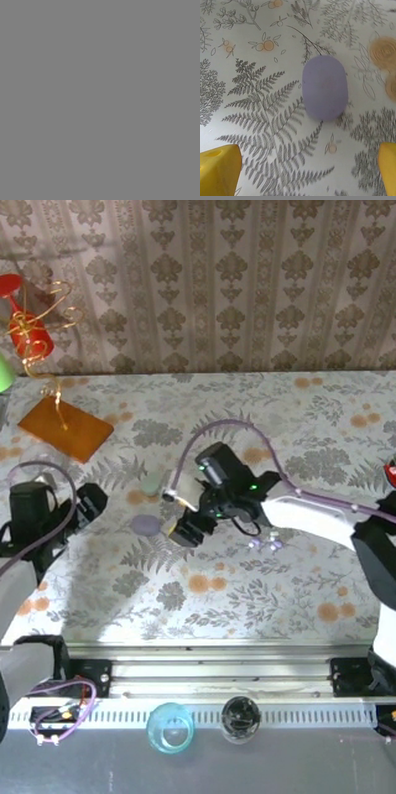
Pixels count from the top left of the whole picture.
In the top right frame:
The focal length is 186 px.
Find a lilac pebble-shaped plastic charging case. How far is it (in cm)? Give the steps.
Location: (325, 87)
Edge pixels: (302, 88), (347, 88)
Size in pixels = 347 - 302 = 45 px
Real size ~ 4.0 cm
Distance = focal length * real size / size in pixels = 186 * 4.0 / 45 = 16.5 cm
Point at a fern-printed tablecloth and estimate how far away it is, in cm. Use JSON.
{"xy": [212, 39], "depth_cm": 20.7}
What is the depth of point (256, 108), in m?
0.183
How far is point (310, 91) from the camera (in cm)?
16.2
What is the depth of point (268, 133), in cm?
17.6
